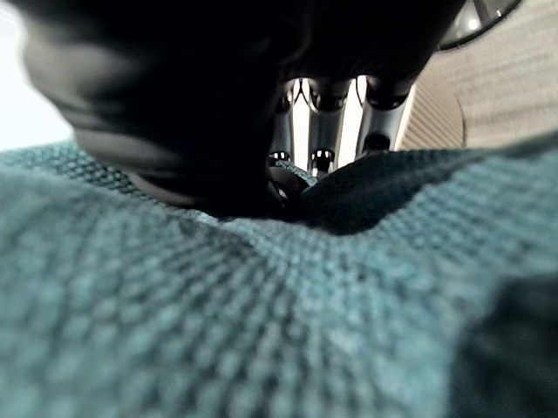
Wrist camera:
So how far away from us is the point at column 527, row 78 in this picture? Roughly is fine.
Looks like 23in.
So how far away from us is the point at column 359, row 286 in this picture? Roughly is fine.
Looks like 2in.
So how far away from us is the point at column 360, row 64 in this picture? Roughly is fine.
Looks like 3in.
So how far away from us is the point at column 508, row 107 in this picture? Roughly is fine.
Looks like 23in.
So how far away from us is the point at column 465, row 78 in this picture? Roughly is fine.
Looks like 27in.
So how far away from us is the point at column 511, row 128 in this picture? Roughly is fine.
Looks like 23in.
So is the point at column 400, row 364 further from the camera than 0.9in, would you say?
Yes
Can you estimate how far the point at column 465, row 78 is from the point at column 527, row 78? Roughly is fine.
Around 5in.
